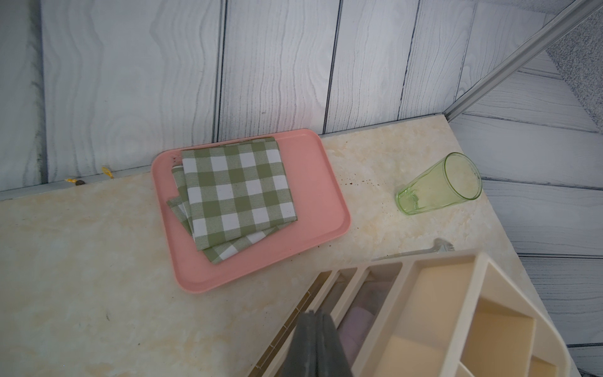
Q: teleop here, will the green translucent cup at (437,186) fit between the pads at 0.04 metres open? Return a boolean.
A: false
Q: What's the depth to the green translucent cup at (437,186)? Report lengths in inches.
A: roughly 14.3 inches
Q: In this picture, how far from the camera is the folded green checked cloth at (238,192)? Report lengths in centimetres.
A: roughly 34.8 centimetres
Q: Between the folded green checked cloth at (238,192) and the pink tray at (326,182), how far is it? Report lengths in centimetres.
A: roughly 17.4 centimetres
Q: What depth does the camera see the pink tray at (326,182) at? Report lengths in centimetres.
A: roughly 42.8 centimetres
